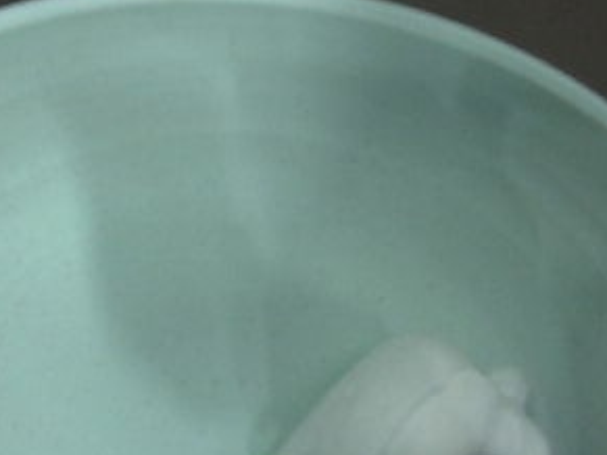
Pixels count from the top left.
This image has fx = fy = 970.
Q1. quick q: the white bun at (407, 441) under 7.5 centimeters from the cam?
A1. No

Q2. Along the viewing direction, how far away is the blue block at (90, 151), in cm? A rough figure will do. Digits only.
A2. Blue block not visible

